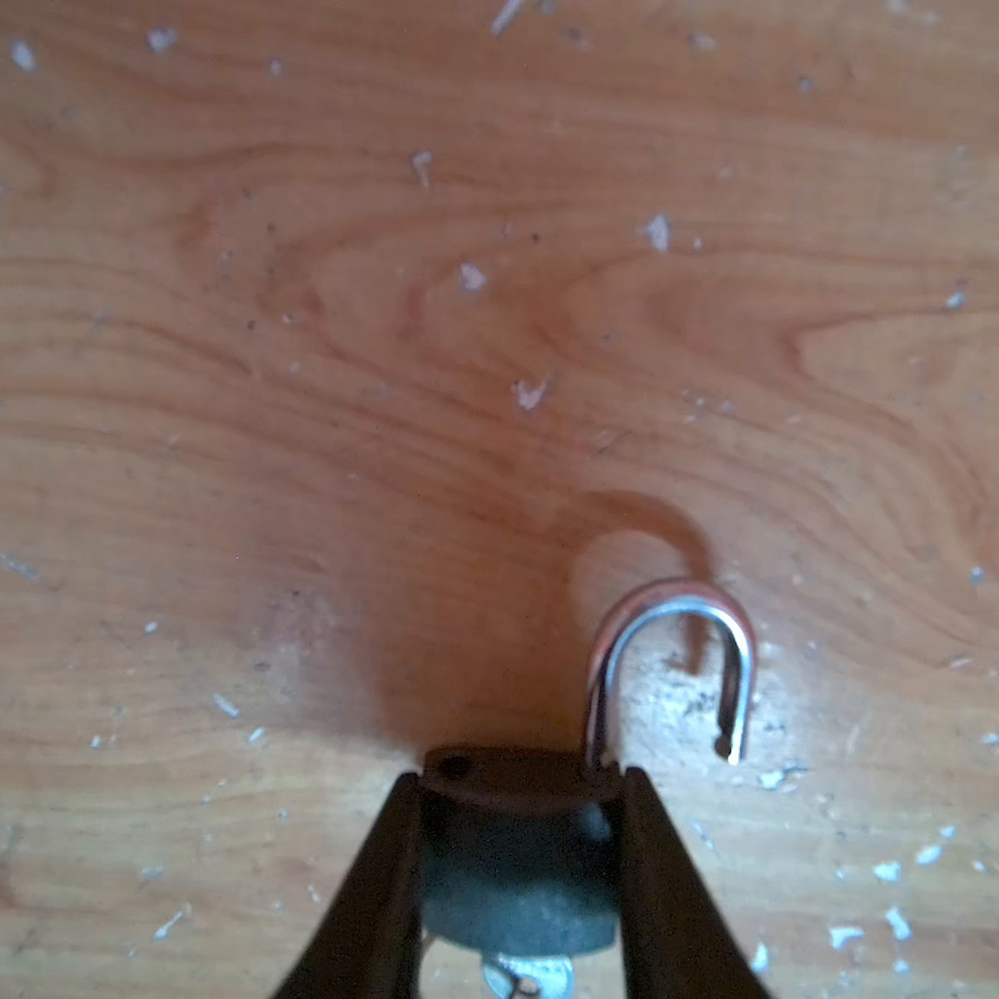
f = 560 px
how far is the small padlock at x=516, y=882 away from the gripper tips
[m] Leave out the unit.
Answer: 0.011
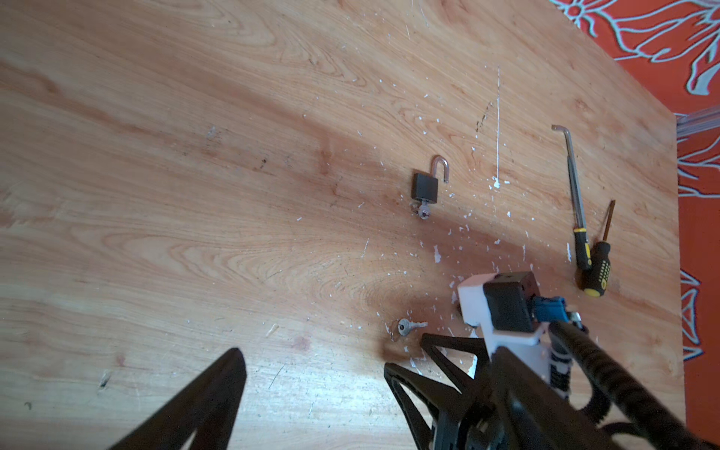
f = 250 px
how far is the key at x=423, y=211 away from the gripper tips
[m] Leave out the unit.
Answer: 0.221
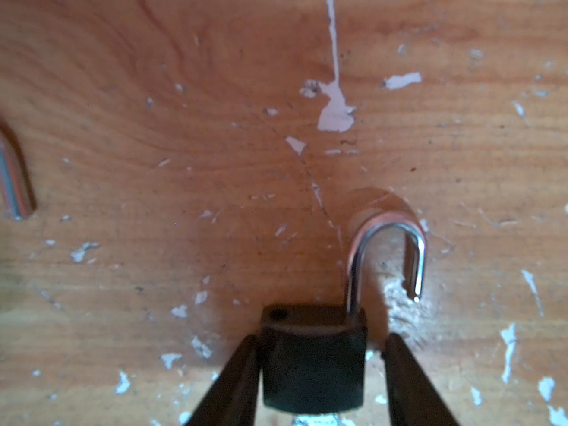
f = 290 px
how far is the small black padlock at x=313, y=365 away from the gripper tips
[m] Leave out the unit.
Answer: 0.009
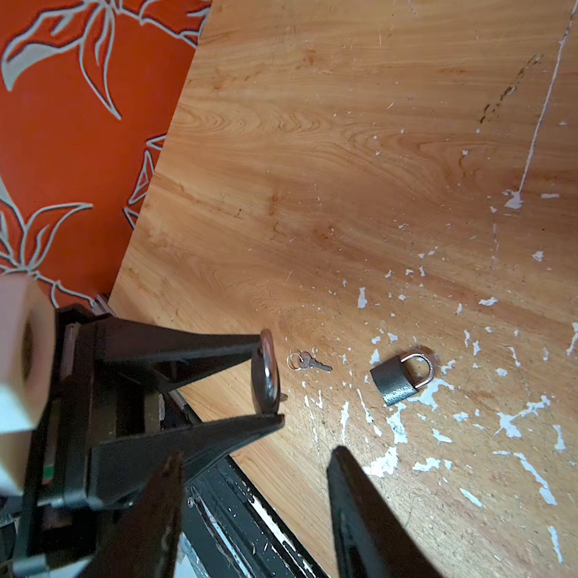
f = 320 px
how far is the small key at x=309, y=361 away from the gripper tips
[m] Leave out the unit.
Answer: 0.259
